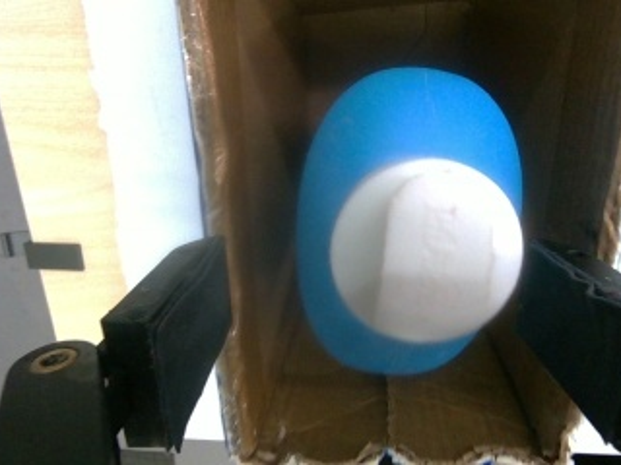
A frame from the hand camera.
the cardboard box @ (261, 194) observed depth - 5.5 in
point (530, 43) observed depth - 5.4 in
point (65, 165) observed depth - 12.1 in
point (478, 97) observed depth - 3.7 in
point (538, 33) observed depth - 5.2 in
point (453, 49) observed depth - 9.1 in
